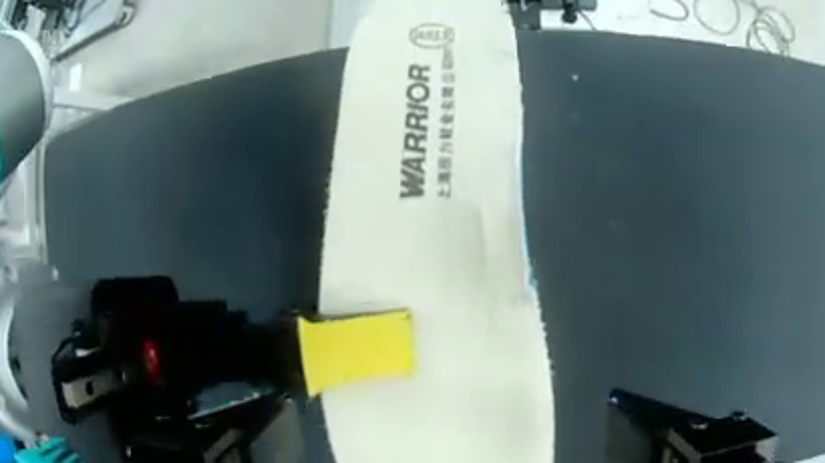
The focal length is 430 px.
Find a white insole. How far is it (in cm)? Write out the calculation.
Position in the image: (443, 449)
Edge pixels: (320, 295), (528, 274)
Size in pixels = sqrt((528 - 320)^2 + (295 - 274)^2) = 209 px
Real size ≈ 7.3 cm
Distance = focal length * real size / size in pixels = 430 * 7.3 / 209 = 15.0 cm
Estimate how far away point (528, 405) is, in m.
0.141
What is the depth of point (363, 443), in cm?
14.5
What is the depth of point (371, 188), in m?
0.146
